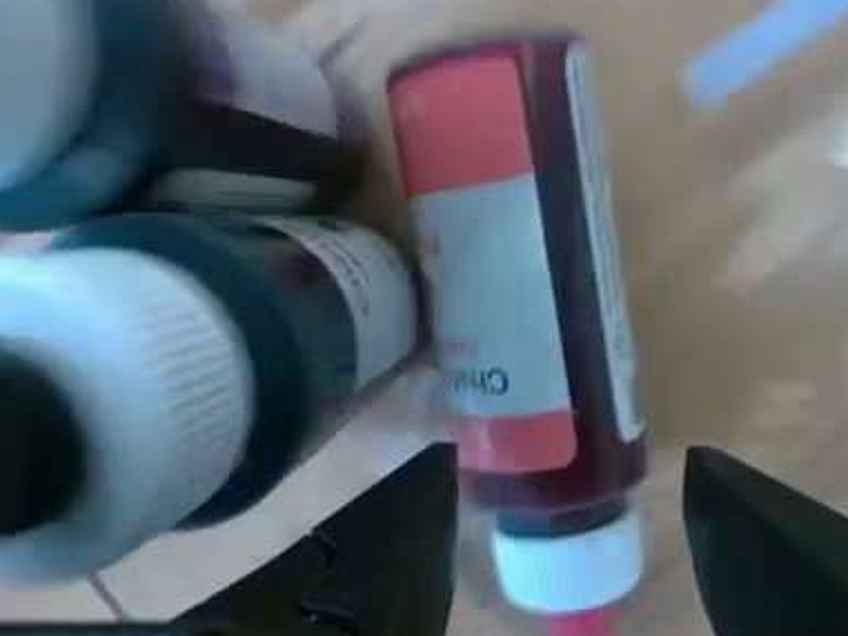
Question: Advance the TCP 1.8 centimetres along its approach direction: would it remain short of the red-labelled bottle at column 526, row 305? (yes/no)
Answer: no

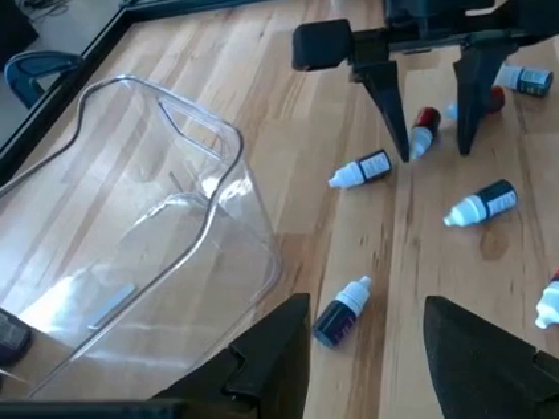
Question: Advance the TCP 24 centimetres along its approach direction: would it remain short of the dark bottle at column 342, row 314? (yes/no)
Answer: no

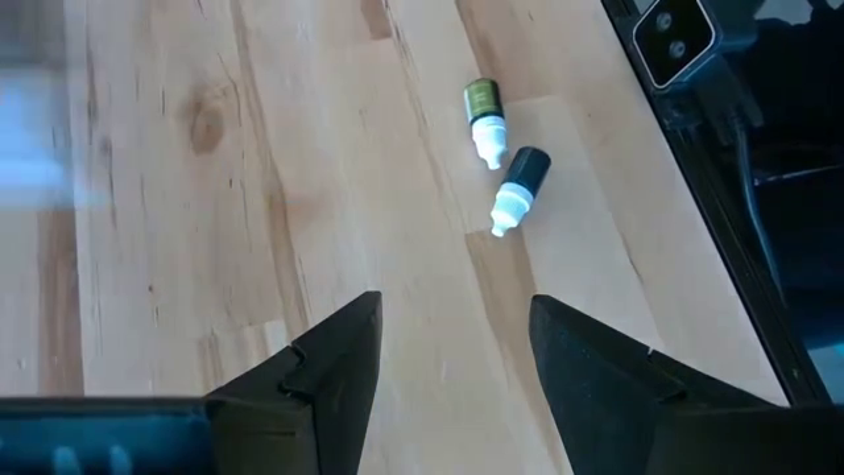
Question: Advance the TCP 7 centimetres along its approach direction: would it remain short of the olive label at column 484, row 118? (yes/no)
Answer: yes

